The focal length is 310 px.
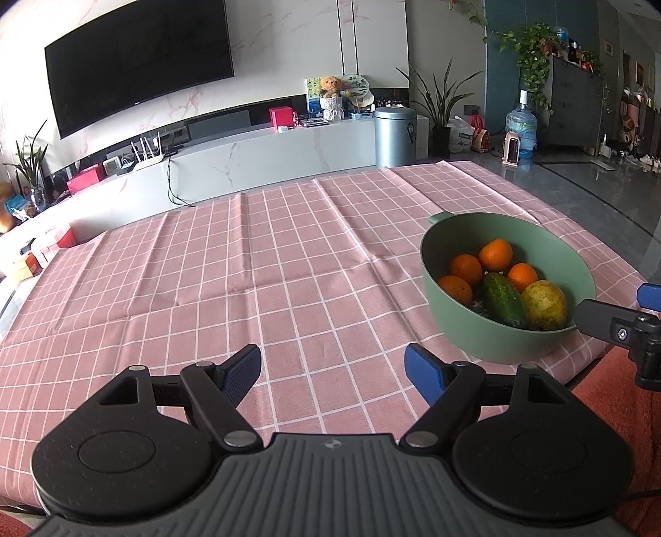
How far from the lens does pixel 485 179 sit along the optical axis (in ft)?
2.093

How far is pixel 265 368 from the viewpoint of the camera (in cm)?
29.1

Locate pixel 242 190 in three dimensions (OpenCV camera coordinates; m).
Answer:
(-0.537, -0.506, 1.735)

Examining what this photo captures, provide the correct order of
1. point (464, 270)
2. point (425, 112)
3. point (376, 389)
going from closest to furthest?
point (376, 389)
point (464, 270)
point (425, 112)

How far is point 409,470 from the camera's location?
0.051 m

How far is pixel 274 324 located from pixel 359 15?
2.098 m

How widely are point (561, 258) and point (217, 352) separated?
1.336ft

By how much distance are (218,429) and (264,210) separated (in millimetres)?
543

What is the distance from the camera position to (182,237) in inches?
20.46

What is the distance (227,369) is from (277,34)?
2030 millimetres

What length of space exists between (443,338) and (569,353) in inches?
6.02

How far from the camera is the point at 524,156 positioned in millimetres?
2005

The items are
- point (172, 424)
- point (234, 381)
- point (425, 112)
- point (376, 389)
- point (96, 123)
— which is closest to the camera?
point (172, 424)

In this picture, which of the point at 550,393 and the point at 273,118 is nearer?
the point at 550,393

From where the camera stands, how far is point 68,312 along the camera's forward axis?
14.63 inches

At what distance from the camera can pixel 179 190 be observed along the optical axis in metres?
1.598

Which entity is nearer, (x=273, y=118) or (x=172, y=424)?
(x=172, y=424)

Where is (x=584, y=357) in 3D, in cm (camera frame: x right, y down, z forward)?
(27.9, 9.0, 24.7)

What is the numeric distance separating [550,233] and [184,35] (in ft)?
6.293

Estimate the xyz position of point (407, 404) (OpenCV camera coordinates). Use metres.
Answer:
(0.066, 0.113, 0.250)

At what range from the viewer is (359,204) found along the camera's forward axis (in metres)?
0.558

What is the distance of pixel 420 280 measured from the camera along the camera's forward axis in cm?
37.8

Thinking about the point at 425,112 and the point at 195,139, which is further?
the point at 425,112
